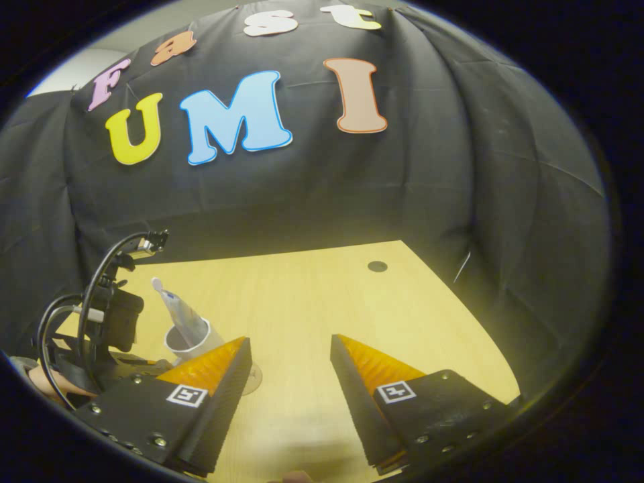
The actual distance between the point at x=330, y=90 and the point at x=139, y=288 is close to 93.0 cm.
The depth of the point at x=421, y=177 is 61.7 cm.
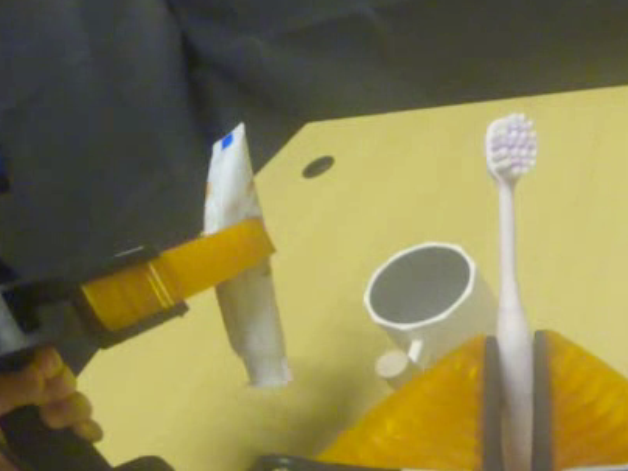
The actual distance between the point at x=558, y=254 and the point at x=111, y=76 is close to 93.5 cm.
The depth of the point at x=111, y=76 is 95.2 cm.
